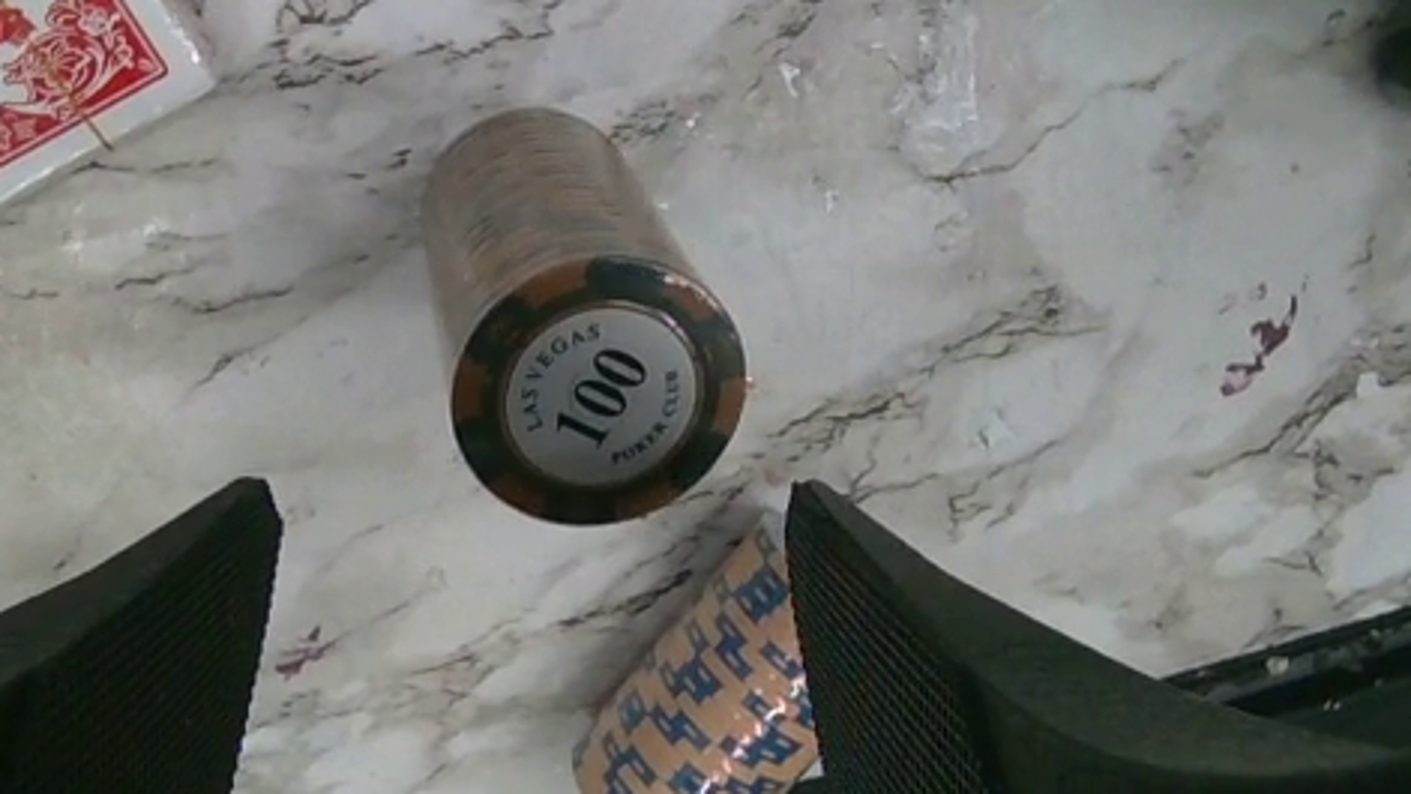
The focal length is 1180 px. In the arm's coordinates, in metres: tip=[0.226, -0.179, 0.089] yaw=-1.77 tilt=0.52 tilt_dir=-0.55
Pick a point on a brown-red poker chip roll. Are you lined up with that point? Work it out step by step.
Brown-red poker chip roll: pixel (594, 358)
Going straight down, the gripper lands at: (517, 470)
Offset right in the picture ≈ 0.010 m
Offset up in the picture ≈ 0.016 m
Picture right, in the arm's axes = (cos(yaw), sin(yaw)) = (cos(-1.77), sin(-1.77)) = (-0.198, -0.980)
Picture up, in the arm's axes = (-sin(yaw), cos(yaw)) = (0.980, -0.198)
Move = offset right × picture right + offset up × picture up = 0.010 × (-0.198, -0.980) + 0.016 × (0.980, -0.198) = (0.014, -0.013) m
Target = tip + move = (0.226, -0.179) + (0.014, -0.013) = (0.240, -0.192) m
Distance to move = √(0.014² + (-0.013)²) = 0.019 m
Lined up (within 0.02 m)? 0.019 < 0.02, so yes
